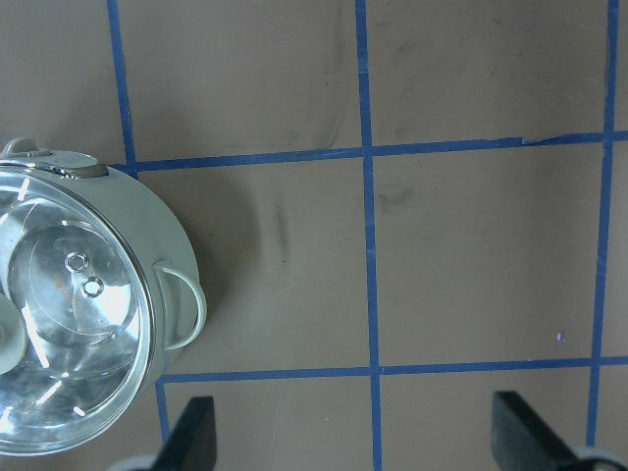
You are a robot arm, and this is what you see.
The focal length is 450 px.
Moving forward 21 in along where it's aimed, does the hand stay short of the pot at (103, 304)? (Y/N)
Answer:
N
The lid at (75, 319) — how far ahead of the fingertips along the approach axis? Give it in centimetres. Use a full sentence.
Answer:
Ignoring sideways offset, the lid at (75, 319) is ahead of the fingertips along the approach axis by 27.9 cm.
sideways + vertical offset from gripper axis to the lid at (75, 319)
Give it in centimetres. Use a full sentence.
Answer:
It's 24.8 cm to the left and 4.9 cm down in the gripper's frame.
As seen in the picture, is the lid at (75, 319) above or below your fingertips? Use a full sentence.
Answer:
The lid at (75, 319) appears above the fingertips in the picture.
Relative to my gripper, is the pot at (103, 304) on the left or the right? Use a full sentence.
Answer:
Relative to the end effector, the pot at (103, 304) falls on the left.
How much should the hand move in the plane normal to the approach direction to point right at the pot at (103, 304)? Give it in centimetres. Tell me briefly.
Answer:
It's 22.1 cm to the left and 3.5 cm down.
